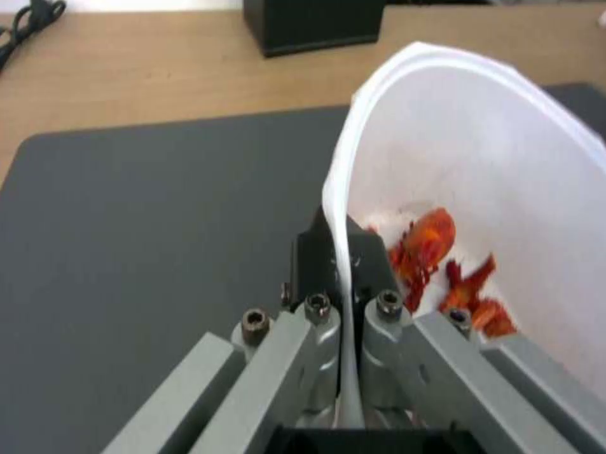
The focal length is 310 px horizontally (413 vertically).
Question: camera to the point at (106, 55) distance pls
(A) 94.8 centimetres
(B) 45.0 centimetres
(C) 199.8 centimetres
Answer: B

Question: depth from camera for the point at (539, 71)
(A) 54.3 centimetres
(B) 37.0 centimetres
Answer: A

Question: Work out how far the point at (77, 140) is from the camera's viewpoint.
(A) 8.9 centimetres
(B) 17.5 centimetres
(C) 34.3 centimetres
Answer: C

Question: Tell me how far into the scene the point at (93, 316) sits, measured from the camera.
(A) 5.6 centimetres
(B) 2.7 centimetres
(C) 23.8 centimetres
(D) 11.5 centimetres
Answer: C

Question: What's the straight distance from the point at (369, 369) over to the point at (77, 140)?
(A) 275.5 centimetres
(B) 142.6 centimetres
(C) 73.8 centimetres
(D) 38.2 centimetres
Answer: D

